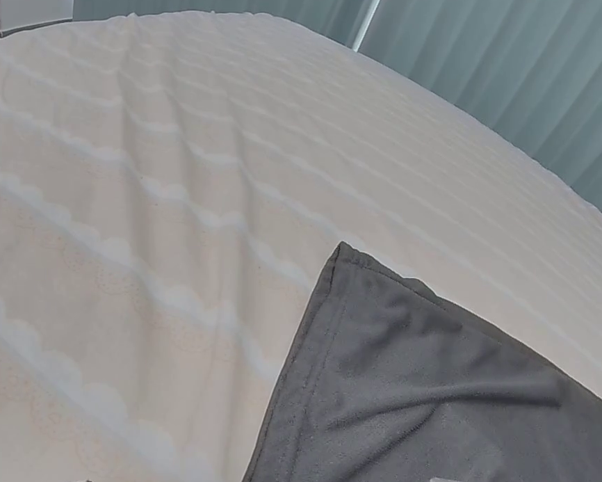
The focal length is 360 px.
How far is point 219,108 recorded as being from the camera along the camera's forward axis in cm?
40.6

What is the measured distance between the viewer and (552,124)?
1.315m

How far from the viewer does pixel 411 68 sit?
4.605 ft

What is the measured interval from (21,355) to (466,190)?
0.560 meters

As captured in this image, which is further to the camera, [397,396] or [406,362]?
[406,362]

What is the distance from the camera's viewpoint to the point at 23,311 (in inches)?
5.96

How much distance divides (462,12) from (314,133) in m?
1.230

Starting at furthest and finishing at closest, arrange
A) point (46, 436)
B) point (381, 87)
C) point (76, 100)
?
point (381, 87), point (76, 100), point (46, 436)

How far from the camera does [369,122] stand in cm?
57.5

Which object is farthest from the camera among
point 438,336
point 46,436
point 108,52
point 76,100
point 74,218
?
point 108,52

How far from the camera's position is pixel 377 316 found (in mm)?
235

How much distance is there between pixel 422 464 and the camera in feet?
0.560

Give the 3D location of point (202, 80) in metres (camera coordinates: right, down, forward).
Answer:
(-0.126, -0.219, 0.465)

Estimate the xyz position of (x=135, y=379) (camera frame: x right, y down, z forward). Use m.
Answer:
(-0.079, 0.064, 0.151)

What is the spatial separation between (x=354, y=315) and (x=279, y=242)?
79 millimetres

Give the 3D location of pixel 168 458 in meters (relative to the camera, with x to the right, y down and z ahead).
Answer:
(-0.056, 0.093, 0.130)

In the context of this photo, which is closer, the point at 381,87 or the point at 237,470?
the point at 237,470

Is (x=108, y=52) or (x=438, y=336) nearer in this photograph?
(x=438, y=336)

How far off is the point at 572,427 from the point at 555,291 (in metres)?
0.229

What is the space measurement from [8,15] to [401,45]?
190.8 centimetres

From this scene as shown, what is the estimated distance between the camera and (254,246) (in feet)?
0.825

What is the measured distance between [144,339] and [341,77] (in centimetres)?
72.9

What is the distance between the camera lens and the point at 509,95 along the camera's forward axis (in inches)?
52.22
